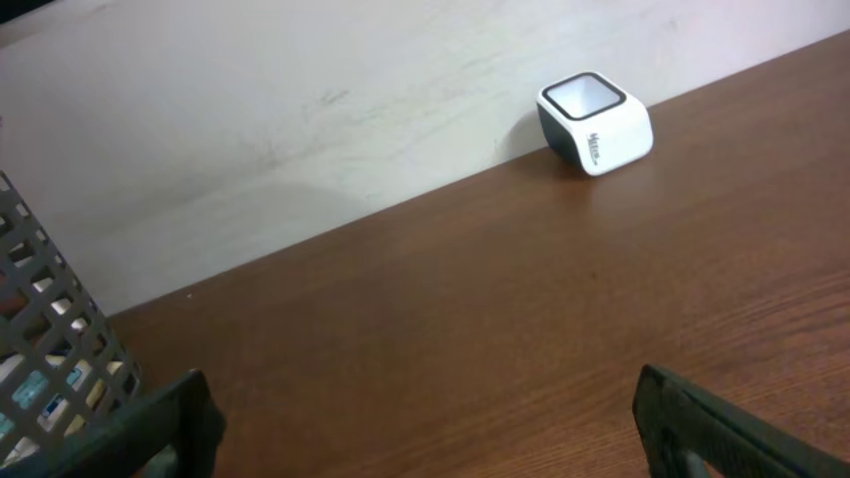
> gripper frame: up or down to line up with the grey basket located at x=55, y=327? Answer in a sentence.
You'd move down.
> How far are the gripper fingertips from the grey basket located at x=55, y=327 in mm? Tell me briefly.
Estimated at 369 mm.
